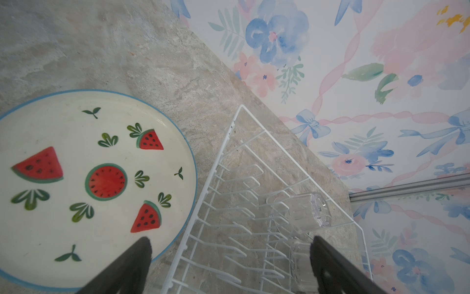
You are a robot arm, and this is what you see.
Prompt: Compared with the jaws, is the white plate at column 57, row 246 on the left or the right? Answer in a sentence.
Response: With respect to the fingers, the white plate at column 57, row 246 is located on the left.

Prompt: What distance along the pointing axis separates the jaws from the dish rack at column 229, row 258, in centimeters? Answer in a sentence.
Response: Looking down the gripper's axis, the fingertips are behind the dish rack at column 229, row 258 by 11.3 cm.

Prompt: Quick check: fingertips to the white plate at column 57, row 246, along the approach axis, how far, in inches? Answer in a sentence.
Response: The fingertips would come level with the white plate at column 57, row 246 after a forward move of 1.6 in.

